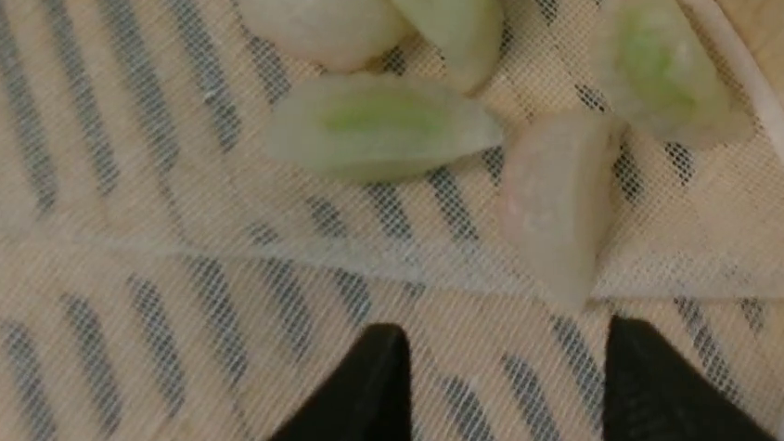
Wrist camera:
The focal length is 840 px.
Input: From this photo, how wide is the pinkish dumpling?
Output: about 0.03 metres
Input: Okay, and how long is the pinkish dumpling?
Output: about 0.05 metres
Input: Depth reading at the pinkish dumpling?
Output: about 0.20 metres
